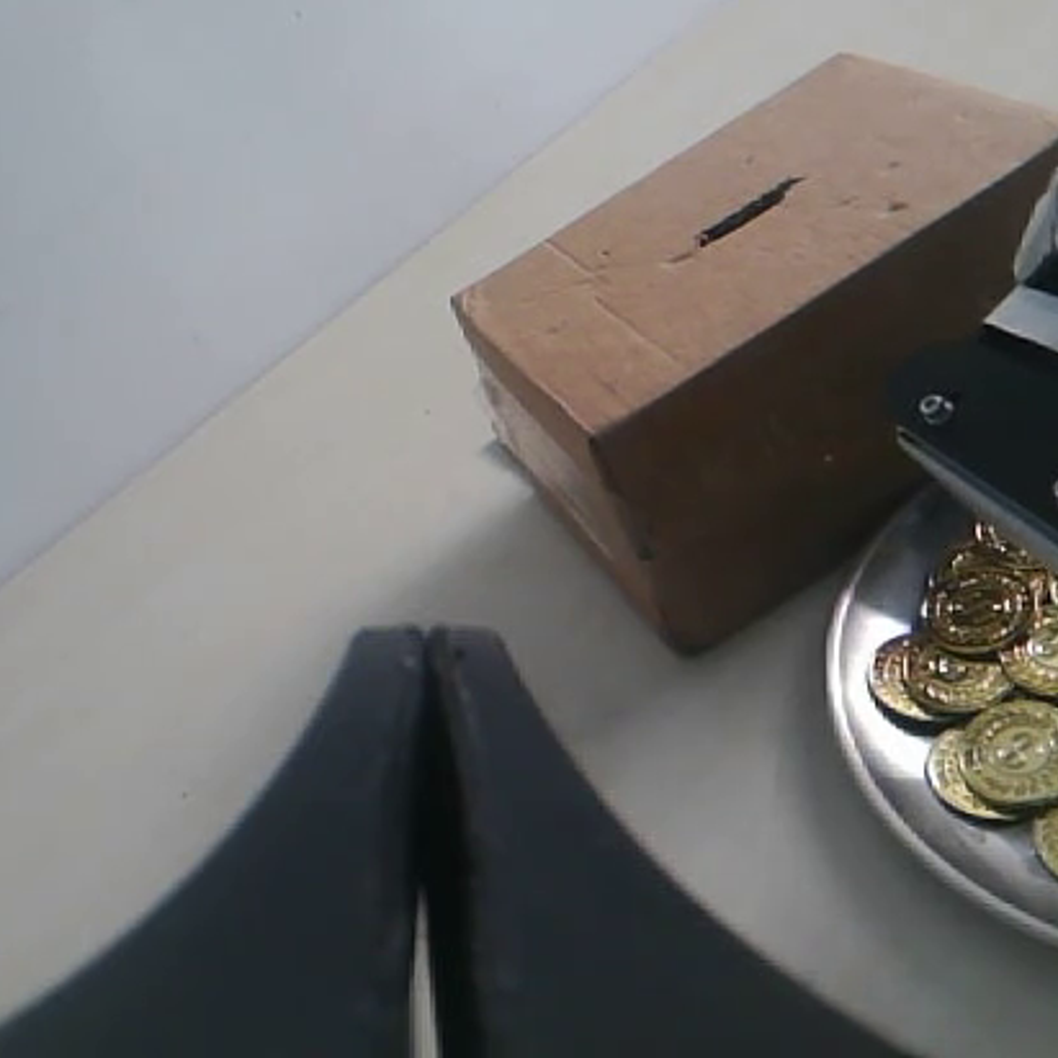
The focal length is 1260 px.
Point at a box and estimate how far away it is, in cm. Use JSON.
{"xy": [683, 356], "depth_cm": 40.4}
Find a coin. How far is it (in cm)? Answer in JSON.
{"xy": [1023, 747], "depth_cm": 35.7}
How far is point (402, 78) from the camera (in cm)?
76.8
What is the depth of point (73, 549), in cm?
69.9
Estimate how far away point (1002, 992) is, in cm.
31.8
